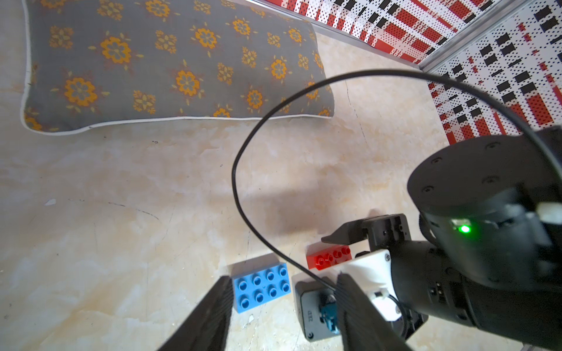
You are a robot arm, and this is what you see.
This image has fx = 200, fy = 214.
Q: The blue studded rectangular brick at (262, 285): how far above or below the gripper axis, as the wrist camera sees it? Use millimeters.
A: down: 117
Q: How far does the hand need to go straight ahead to be even with the blue studded rectangular brick at (262, 285)? Use millimeters. Just the number.
A: 82
Q: The gripper needs to line up with the blue studded rectangular brick at (262, 285); what side-to-side move does that take? Use millimeters.
A: left: 24
